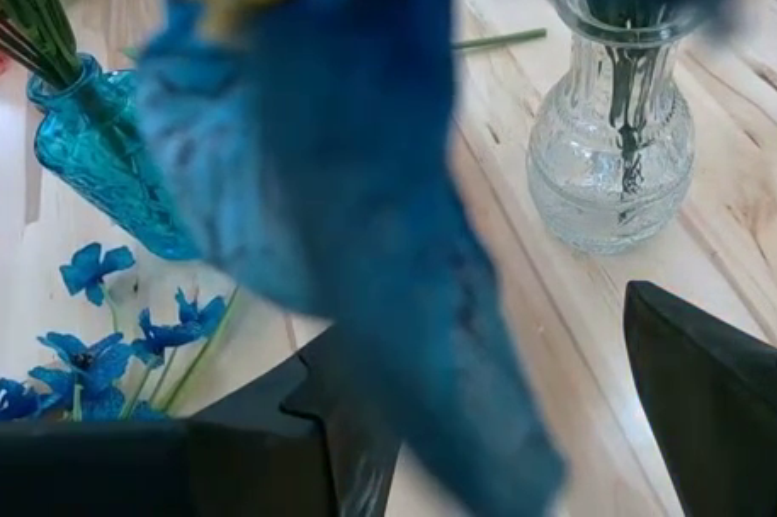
**If the picture were gradually cropped from its left side, which of the green flower stem @ 226,315 or the blue blossom @ 85,269 would survive longer?
A. the green flower stem
B. the blue blossom**
A.

**Would a person facing the camera need to reach to their right to get the green flower stem @ 226,315?
A. yes
B. no**
A.

**Pushed sideways the short way to the frame's border, which border does the blue blossom @ 85,269 hit, right or left?
A. left
B. right**
A.

**Which vertical rule-of-thirds line is the blue vase @ 90,148 nearer to: left or right?
A. right
B. left**
B.

**Where should a text box go to avoid covering the blue vase @ 90,148, right or left?
A. left
B. right**
B.

**Sweeping upward from the bottom border of the picture, would the blue blossom @ 85,269 be reached before the blue vase @ 90,148?
A. yes
B. no**
A.

